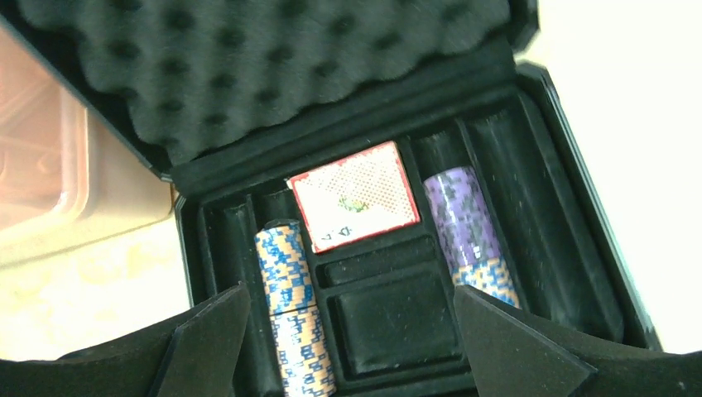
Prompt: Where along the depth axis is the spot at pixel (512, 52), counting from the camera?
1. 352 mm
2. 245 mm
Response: 2

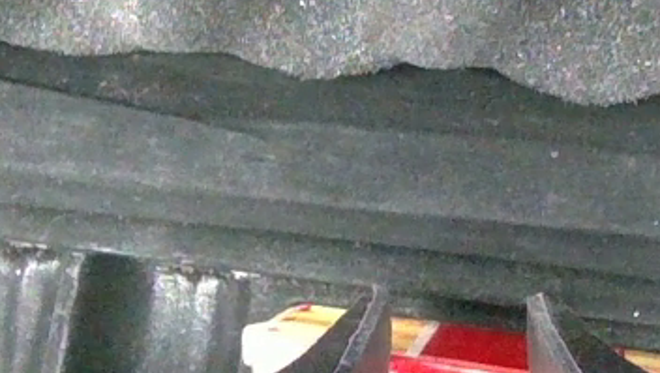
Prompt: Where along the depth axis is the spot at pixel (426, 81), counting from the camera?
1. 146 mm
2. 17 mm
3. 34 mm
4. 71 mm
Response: 1

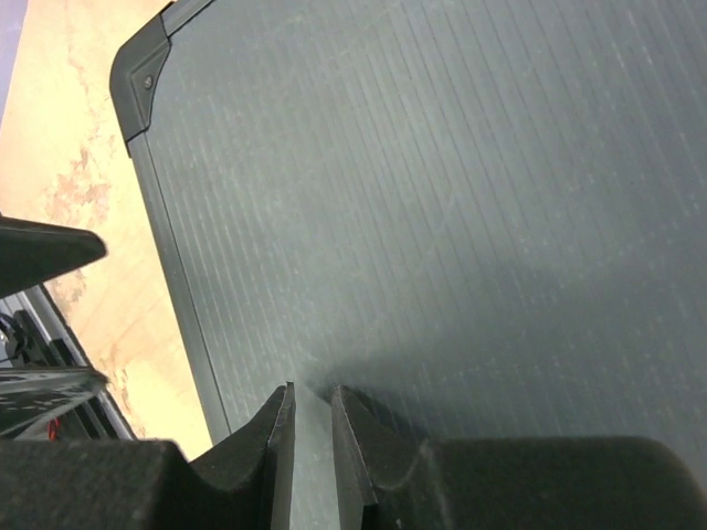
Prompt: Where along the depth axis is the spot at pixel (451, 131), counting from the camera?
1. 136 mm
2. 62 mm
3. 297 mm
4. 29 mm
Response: 1

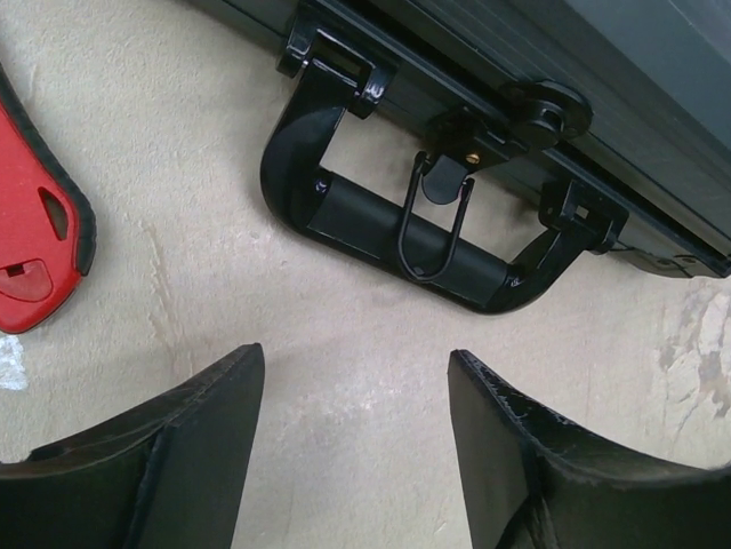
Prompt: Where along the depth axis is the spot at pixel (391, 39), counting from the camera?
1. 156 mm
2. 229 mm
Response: 1

